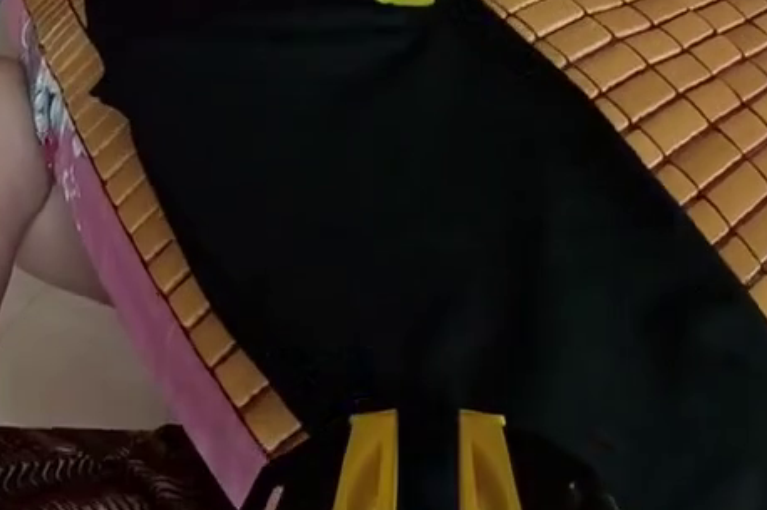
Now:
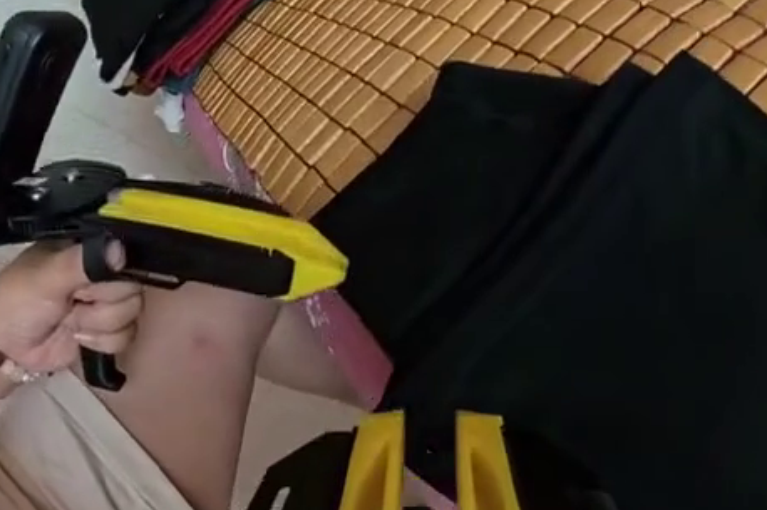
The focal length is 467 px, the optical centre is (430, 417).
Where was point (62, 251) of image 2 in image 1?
moved
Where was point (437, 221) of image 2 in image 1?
[193, 91]
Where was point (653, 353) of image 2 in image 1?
[370, 217]
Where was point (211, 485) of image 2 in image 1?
out of view
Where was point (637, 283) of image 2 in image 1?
[366, 153]
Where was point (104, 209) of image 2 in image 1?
moved
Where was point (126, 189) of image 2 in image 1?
moved
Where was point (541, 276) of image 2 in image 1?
[275, 142]
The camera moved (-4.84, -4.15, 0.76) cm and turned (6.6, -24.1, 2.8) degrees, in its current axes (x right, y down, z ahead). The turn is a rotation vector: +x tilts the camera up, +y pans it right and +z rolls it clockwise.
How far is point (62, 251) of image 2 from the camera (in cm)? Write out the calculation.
Same point in image 1: it moved, so can't triangulate
Estimated depth ≈ 16.1 cm
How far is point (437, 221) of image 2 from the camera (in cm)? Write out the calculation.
Same point in image 1: (193, 91)
Lens distortion: too large to triangulate
Estimated depth ≈ 27.2 cm
